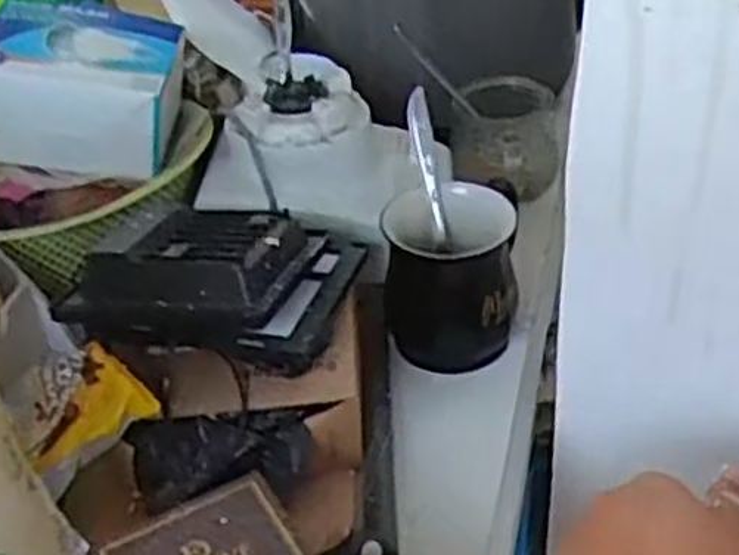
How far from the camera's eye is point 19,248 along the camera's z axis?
2.083ft

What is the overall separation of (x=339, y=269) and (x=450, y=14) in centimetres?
26.9

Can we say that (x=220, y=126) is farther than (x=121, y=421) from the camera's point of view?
Yes

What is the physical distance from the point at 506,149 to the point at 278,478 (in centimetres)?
33.8

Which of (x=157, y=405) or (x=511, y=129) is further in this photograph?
(x=511, y=129)

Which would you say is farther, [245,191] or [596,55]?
[245,191]

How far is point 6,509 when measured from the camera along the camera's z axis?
1.390 ft

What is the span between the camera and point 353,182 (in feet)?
2.204

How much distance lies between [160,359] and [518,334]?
23.4 cm

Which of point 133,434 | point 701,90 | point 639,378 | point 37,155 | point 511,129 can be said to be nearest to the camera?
point 701,90

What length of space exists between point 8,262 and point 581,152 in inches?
13.95

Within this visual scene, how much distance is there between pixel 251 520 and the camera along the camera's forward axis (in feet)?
1.465

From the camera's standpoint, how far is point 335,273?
620mm

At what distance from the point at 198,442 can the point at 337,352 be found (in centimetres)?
9.0

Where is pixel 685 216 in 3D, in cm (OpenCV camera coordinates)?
(17.1, -3.3, 54.4)

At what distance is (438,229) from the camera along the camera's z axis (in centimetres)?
64.5

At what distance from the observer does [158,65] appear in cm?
67.8

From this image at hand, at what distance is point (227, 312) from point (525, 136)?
319 mm

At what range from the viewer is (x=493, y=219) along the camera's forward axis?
63.2 centimetres

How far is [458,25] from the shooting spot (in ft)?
2.587

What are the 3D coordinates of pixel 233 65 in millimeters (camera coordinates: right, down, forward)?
(-104, -163, 780)

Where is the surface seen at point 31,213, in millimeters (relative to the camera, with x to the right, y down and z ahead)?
(-212, -40, 638)

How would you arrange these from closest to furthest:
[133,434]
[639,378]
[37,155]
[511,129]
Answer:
[133,434], [639,378], [37,155], [511,129]
